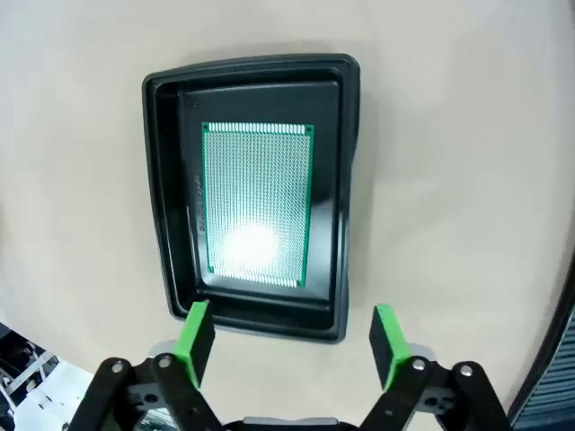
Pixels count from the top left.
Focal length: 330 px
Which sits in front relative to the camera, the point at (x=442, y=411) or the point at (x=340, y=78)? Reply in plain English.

The point at (x=442, y=411) is closer to the camera.

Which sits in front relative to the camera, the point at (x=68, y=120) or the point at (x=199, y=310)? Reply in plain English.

The point at (x=199, y=310) is closer to the camera.

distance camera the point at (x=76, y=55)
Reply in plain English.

Roughly 22.2 cm from the viewpoint.

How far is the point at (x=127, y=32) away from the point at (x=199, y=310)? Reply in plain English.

I'd say 22.7 cm.

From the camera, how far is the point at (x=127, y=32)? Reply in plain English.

Roughly 20.5 cm.

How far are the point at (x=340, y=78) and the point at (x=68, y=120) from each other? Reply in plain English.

About 25.3 cm.

